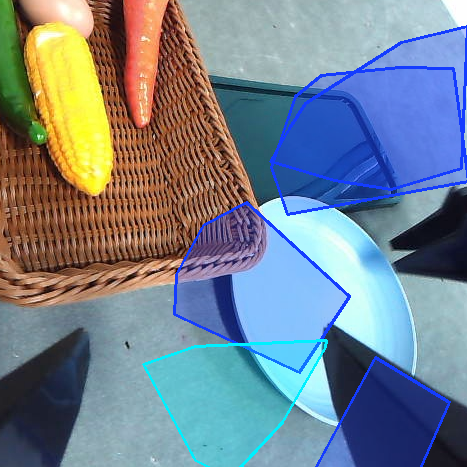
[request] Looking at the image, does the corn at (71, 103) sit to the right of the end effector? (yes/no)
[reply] No.
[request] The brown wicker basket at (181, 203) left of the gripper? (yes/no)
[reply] Yes.
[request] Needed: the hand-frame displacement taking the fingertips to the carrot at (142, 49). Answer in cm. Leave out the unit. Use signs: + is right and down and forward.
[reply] (-5.4, -7.9, 29.6)
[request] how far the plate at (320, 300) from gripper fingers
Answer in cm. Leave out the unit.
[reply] 31.4
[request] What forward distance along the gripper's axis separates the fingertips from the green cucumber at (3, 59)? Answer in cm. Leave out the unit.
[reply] 22.9
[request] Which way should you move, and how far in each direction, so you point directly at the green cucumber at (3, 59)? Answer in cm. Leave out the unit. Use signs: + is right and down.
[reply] (-14.1, -7.1)
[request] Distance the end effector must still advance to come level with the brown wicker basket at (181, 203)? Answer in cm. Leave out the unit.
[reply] 24.4
